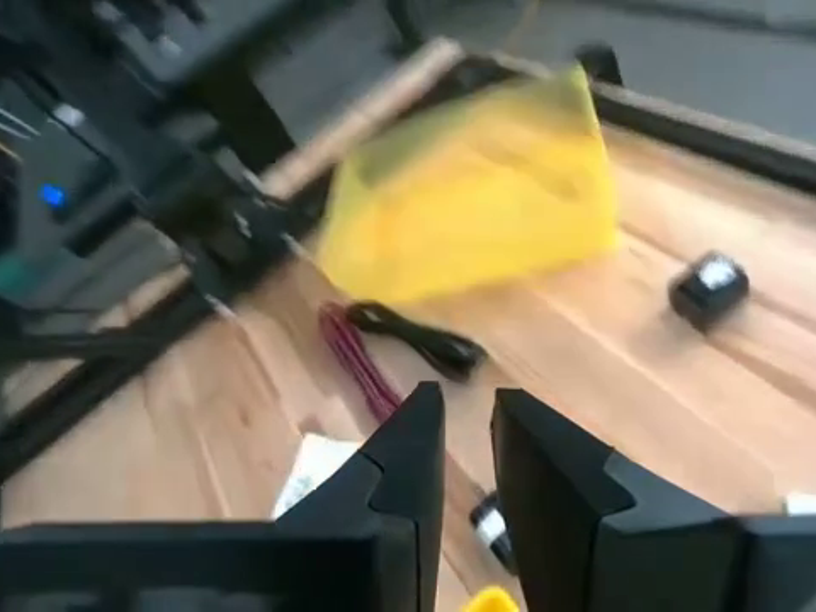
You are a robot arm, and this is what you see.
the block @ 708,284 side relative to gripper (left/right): right
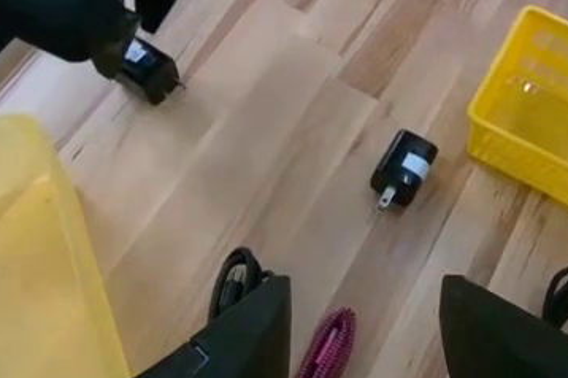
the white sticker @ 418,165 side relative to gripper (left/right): right
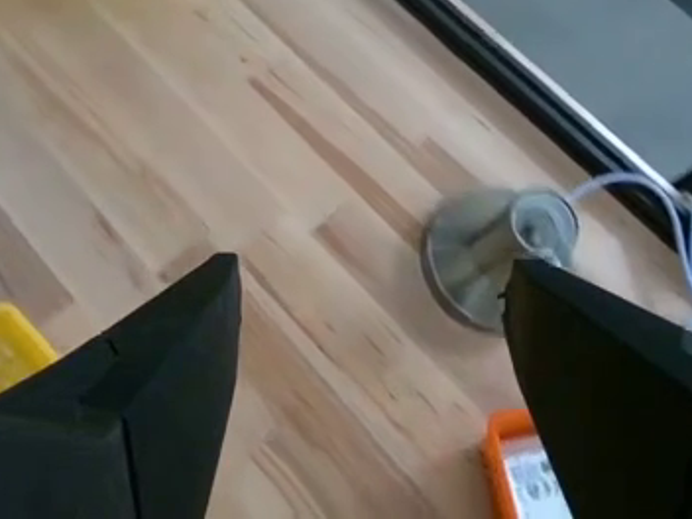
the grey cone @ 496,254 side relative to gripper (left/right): right
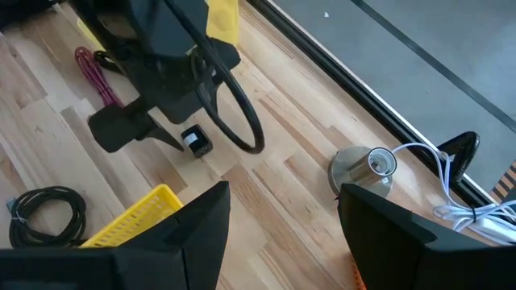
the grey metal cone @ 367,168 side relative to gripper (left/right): right
